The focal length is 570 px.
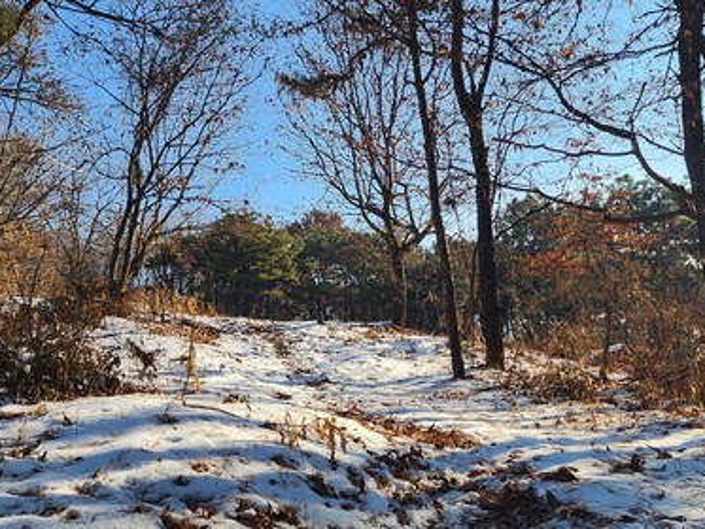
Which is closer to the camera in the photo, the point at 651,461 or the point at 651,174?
the point at 651,461

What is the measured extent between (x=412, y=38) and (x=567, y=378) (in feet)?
16.7

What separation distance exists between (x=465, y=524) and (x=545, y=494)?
0.60 meters

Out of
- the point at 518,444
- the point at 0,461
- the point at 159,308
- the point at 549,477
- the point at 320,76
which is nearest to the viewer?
the point at 0,461

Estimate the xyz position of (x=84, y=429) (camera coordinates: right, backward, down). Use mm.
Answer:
(-1490, -3100, 918)

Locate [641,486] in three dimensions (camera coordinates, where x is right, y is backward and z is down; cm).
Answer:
(166, -334, 128)

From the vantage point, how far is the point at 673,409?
550 centimetres

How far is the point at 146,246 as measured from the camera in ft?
39.4

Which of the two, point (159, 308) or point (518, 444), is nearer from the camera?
point (518, 444)

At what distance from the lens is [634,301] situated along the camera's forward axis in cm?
951

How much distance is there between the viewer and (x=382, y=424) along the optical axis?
4.84 meters

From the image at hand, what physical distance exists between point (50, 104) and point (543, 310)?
26.1 metres

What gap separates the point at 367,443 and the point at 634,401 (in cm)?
379

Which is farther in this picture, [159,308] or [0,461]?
[159,308]

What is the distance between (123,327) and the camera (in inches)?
281

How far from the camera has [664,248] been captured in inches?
599

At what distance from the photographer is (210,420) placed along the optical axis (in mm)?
3480

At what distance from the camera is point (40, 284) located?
4.89 meters

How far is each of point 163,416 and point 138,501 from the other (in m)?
0.98

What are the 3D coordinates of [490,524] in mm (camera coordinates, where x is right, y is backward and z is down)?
(709, -2963, 1341)

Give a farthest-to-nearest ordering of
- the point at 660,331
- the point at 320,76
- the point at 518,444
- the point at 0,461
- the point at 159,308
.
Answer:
the point at 320,76 → the point at 159,308 → the point at 660,331 → the point at 518,444 → the point at 0,461

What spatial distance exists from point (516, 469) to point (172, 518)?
2326mm

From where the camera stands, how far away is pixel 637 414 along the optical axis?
18.0 feet
